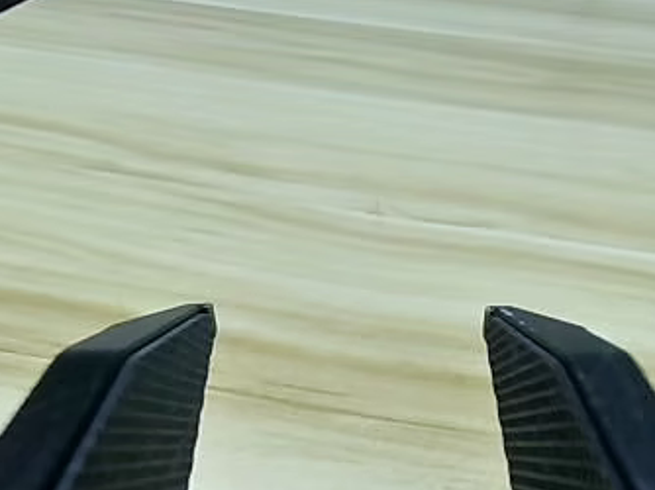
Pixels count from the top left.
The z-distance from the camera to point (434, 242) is 27.1 centimeters.
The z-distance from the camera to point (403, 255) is 26.3 centimeters.
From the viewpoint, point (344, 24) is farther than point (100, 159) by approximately 18.0 centimeters.
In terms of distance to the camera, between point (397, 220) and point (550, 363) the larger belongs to point (397, 220).
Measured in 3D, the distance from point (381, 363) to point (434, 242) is 8.0 centimeters.
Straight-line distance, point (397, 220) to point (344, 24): 27.7 centimeters.
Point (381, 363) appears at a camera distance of 21.2 centimeters.
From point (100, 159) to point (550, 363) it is 29.7 centimeters.
